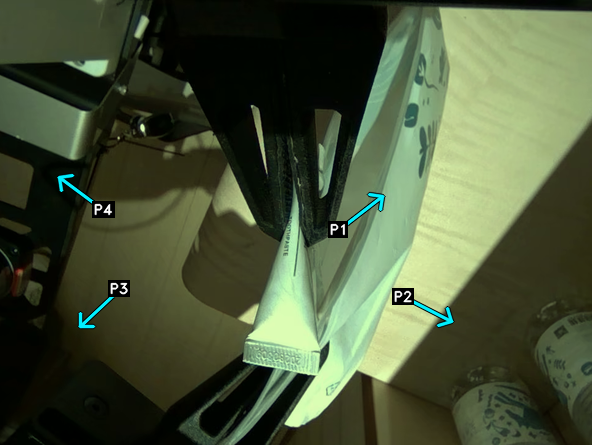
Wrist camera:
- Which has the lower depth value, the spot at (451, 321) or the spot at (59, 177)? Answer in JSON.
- {"answer": "spot at (451, 321)"}
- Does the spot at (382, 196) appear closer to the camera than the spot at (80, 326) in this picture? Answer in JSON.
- {"answer": true}
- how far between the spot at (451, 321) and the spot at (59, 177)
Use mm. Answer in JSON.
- {"answer_mm": 393}
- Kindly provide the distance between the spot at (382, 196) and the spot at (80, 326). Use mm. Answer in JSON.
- {"answer_mm": 1454}
